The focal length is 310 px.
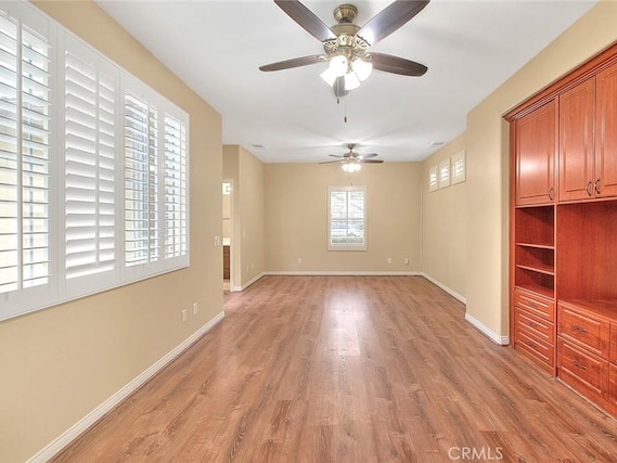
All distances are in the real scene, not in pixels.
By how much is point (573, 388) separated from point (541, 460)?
1.07m

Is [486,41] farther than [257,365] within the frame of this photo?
No

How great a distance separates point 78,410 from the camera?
2.10 m

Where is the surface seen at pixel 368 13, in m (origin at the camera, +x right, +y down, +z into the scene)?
(0.43, -1.56, 2.24)

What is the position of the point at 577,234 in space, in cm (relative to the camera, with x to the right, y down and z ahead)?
(235, 3, 264)

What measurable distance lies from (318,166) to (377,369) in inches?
230

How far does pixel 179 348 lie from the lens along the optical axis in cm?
334

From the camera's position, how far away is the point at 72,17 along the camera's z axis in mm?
2056

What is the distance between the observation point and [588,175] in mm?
2300

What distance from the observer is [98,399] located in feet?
7.40

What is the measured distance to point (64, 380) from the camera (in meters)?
1.99

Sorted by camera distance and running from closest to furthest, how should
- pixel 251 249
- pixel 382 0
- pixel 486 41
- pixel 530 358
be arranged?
pixel 382 0 → pixel 486 41 → pixel 530 358 → pixel 251 249

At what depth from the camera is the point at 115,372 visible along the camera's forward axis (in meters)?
2.43

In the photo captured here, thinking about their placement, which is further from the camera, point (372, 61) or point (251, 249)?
point (251, 249)

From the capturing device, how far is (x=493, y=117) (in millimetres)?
3480

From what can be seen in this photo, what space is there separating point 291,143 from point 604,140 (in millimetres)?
4624

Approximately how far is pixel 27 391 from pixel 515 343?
158 inches

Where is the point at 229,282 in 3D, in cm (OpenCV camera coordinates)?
(-174, 113, 707)

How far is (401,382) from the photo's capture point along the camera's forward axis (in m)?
2.65

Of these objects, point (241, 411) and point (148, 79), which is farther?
point (148, 79)

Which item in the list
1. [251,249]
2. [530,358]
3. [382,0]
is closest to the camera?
[382,0]

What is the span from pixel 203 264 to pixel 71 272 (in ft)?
6.31

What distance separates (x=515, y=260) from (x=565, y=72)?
5.87ft
